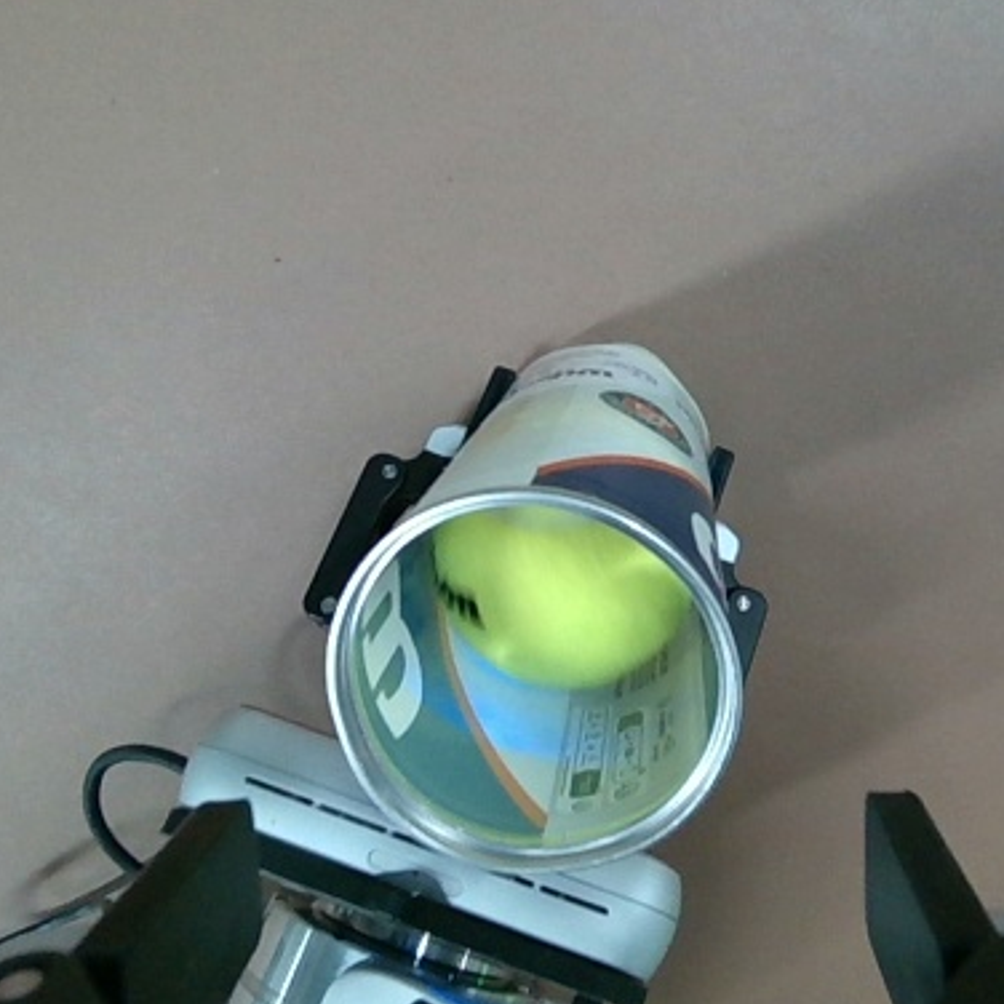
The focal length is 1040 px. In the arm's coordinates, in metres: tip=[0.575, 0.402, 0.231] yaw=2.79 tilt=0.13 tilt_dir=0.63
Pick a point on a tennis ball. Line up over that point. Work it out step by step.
Tennis ball: pixel (562, 599)
Spot straight below the gripper: (603, 631)
Gap right in the picture ~ -0.009 m
Gap up in the picture ~ 0.008 m
Picture right, in the arm's axes = (cos(yaw), sin(yaw)) = (cos(2.79), sin(2.79)) = (-0.939, 0.344)
Picture up, in the arm's axes = (-sin(yaw), cos(yaw)) = (-0.344, -0.939)
Move = gap right * picture right + gap up * picture up = -0.009 * (-0.939, 0.344) + 0.008 * (-0.344, -0.939) = (0.006, -0.011) m
Target = tip + move = (0.575, 0.402) + (0.006, -0.011) = (0.581, 0.391) m
Distance to move = sqrt(0.006**2 + (-0.011)**2) = 0.013 m
Lined up to begin with (within 0.02 m)? 0.013 < 0.02, so yes
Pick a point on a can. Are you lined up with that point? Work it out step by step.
Can: pixel (514, 773)
Spot straight below the gripper: (603, 631)
Gap right in the picture ~ -0.018 m
Gap up in the picture ~ -0.024 m
Picture right, in the arm's axes = (cos(yaw), sin(yaw)) = (cos(2.79), sin(2.79)) = (-0.939, 0.344)
Picture up, in the arm's axes = (-sin(yaw), cos(yaw)) = (-0.344, -0.939)
Move = gap right * picture right + gap up * picture up = -0.018 * (-0.939, 0.344) + (-0.024) * (-0.344, -0.939) = (0.025, 0.016) m
Target = tip + move = (0.575, 0.402) + (0.025, 0.016) = (0.600, 0.418) m
Distance to move = sqrt(0.025**2 + 0.016**2) = 0.030 m
Lined up (within 0.02 m)? 0.030 >= 0.02, so no
